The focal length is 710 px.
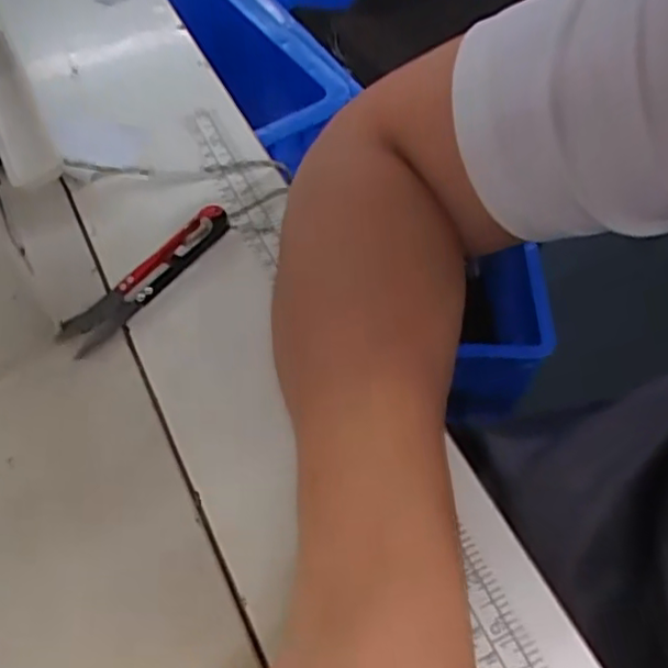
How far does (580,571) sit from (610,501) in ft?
0.155

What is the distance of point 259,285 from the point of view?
1.177 feet

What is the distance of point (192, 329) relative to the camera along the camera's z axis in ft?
1.118

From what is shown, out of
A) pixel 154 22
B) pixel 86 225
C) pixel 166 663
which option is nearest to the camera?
pixel 166 663

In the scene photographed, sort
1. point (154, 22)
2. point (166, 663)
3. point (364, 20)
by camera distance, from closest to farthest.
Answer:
point (166, 663) < point (154, 22) < point (364, 20)

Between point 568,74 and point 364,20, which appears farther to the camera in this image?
point 364,20

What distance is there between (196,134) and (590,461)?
32.4cm

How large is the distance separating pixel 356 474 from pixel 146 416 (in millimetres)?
118

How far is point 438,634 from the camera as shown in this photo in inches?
8.55

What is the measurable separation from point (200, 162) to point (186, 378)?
0.491 ft

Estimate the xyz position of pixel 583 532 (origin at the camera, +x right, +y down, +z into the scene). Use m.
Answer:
(0.156, 0.124, 0.445)

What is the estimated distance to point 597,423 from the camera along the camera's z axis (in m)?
0.517

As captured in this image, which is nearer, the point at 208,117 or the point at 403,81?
the point at 403,81

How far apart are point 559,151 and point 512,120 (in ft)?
0.077

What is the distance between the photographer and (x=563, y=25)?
281mm

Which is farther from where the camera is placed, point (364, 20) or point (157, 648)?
point (364, 20)

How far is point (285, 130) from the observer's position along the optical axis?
1.692 feet

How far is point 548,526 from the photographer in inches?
17.75

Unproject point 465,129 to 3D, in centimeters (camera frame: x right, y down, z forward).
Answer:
(5.7, -8.9, 30.9)

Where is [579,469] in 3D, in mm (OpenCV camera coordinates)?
(161, 89, 467)

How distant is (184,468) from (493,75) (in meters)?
0.213

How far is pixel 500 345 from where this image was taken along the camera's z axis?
0.825m

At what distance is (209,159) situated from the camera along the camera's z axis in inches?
16.21
